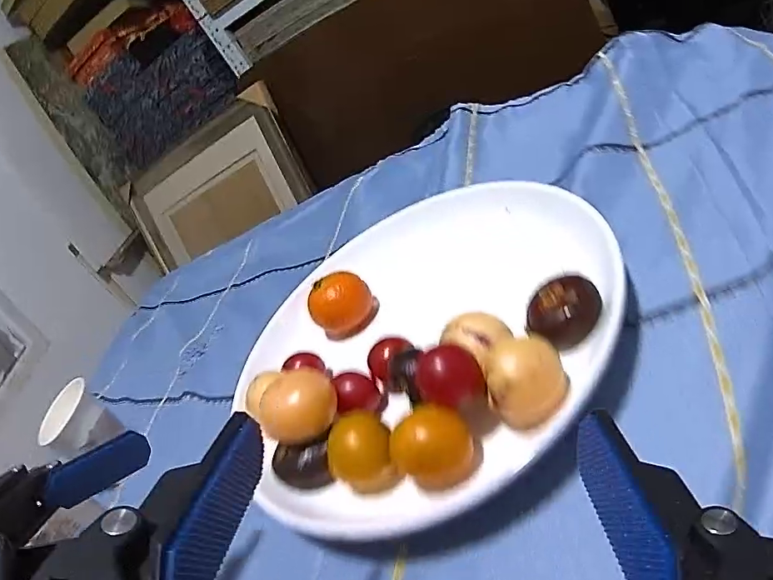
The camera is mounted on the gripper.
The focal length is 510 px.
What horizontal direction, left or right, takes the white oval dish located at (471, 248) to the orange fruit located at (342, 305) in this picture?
Left

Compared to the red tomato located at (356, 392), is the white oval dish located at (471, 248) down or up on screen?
Up

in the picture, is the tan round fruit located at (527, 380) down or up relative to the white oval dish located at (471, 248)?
Down

